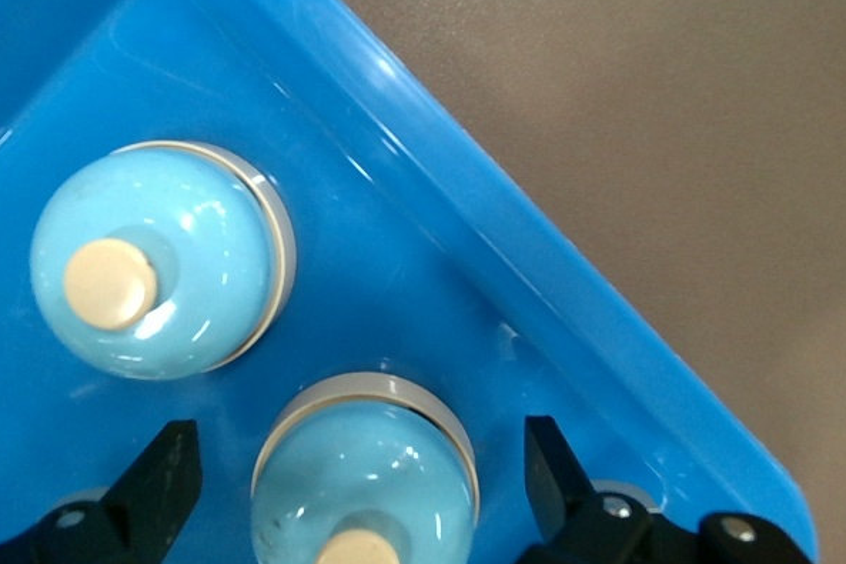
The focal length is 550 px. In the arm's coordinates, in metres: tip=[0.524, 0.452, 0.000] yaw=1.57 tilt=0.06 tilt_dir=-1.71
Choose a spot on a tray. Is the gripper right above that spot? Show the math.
Tray: at (117, 13)
Going straight down, the gripper lands at: (361, 427)
Gap right in the image ≈ -0.065 m
Gap up in the image ≈ 0.119 m
Image right, in the arm's axes = (cos(yaw), sin(yaw)) = (cos(1.57), sin(1.57)) = (0.001, 1.000)
Image up, in the arm's axes = (-sin(yaw), cos(yaw)) = (-1.000, 0.001)
Move = gap right × image right + gap up × image up = -0.065 × (0.001, 1.000) + 0.119 × (-1.000, 0.001) = (-0.119, -0.065) m
Goal = tip + move = (0.524, 0.452) + (-0.119, -0.065) = (0.405, 0.387) m
Length of the move = √((-0.119)² + (-0.065)²) = 0.136 m
Lined up (within 0.02 m)? 0.136 ≥ 0.02, so no
